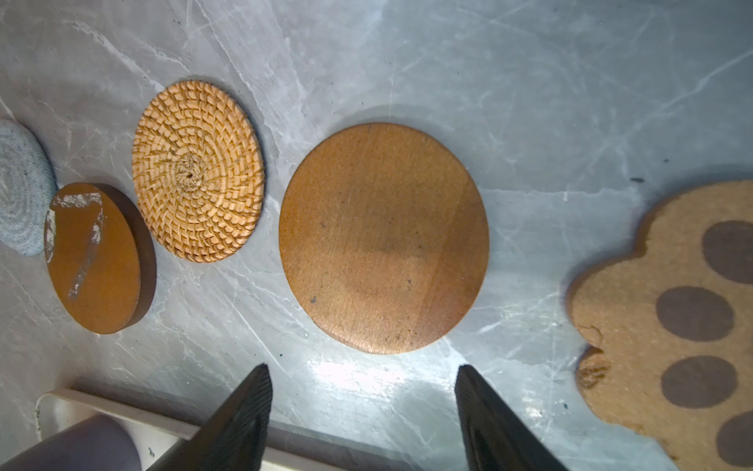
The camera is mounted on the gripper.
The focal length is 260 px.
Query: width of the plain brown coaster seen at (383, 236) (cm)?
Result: Best guess: 11.0 centimeters.
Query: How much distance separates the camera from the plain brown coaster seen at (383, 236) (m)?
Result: 0.133 meters or so.
